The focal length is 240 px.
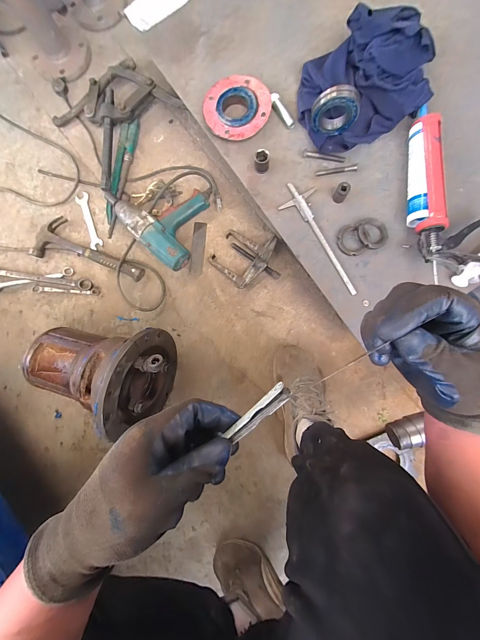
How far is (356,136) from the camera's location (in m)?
0.555

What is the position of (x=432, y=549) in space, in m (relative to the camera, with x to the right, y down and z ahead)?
(0.128, 0.153, 0.162)

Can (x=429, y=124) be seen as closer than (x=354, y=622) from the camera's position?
No

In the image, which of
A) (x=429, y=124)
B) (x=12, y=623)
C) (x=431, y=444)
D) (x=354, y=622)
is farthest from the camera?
(x=429, y=124)

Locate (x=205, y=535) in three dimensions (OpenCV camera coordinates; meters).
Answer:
(-0.088, 0.554, 0.626)

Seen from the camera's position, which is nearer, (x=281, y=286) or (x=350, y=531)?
(x=350, y=531)

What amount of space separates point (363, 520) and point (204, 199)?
0.686 m

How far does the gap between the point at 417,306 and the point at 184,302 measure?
0.572 meters

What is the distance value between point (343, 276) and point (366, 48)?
0.463 meters

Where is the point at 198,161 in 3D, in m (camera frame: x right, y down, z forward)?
(-0.120, -0.458, 0.702)

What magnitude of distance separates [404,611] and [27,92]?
1289mm

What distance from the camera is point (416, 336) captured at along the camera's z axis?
0.181 metres

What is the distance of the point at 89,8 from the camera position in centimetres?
73.9

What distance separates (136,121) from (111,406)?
2.543 feet

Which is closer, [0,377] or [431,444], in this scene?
[431,444]

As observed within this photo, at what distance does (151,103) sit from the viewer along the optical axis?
2.351 ft

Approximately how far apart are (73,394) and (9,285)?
439 mm

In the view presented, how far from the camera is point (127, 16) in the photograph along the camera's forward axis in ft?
2.438

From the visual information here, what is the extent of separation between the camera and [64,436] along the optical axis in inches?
25.78

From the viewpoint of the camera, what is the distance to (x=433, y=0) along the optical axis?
58.0 centimetres

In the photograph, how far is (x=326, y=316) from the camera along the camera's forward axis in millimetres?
654

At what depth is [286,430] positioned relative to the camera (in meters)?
0.578

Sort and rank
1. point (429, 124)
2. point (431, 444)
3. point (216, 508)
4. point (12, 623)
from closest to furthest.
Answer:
point (12, 623) → point (431, 444) → point (429, 124) → point (216, 508)
